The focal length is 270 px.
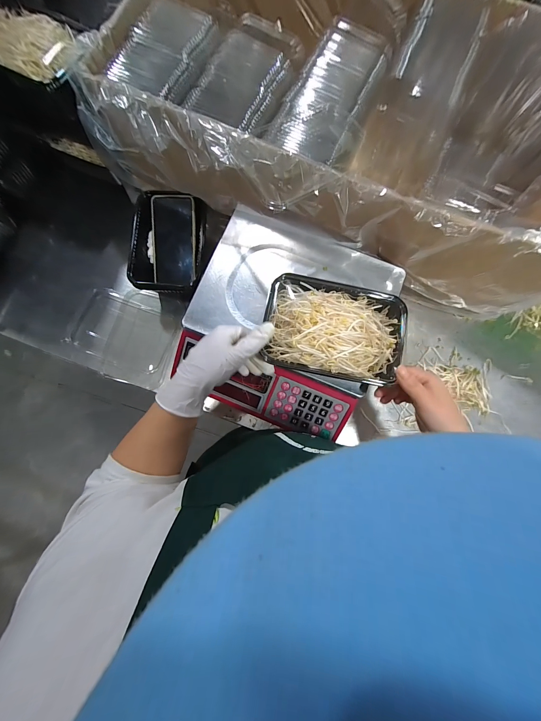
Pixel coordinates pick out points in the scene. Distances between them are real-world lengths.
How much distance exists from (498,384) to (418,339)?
169 mm

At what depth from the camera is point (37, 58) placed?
37.3 cm

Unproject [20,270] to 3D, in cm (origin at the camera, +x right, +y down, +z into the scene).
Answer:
(-50.9, -18.4, 54.8)

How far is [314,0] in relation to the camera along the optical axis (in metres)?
0.484

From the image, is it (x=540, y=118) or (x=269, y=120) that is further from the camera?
(x=540, y=118)

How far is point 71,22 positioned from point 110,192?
0.268 m

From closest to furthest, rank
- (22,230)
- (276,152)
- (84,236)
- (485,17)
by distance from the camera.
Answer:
(276,152)
(485,17)
(22,230)
(84,236)

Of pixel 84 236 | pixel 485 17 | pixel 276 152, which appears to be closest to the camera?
pixel 276 152

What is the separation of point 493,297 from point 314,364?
0.311 metres

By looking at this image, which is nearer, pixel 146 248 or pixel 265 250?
pixel 265 250

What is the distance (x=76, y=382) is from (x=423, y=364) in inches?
52.07

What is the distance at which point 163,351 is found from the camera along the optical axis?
50.2 cm

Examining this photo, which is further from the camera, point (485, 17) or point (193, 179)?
point (485, 17)

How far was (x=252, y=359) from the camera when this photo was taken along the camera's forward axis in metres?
0.359

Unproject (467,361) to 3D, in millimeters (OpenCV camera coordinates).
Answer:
(374, 2, 511)

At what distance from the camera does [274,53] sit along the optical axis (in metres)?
0.394

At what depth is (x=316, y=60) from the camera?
15.92 inches

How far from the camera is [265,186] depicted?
1.186 feet

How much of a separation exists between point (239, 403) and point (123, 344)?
0.815ft

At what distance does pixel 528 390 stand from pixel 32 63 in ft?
3.111

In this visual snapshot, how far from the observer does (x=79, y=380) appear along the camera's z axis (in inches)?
46.49

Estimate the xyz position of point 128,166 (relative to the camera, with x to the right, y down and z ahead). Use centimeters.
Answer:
(-21.8, -29.8, 41.3)

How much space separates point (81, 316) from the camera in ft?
1.661
